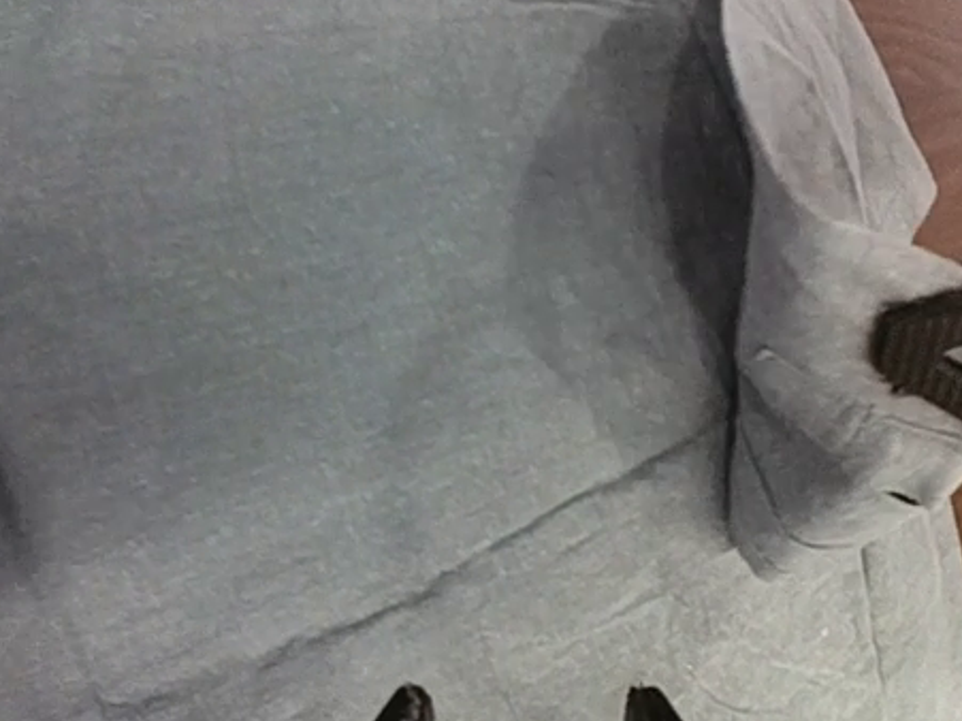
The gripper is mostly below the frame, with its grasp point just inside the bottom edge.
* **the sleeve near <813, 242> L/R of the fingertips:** Right.
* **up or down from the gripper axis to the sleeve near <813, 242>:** Up.
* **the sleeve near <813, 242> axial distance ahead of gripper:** 8.8 centimeters.
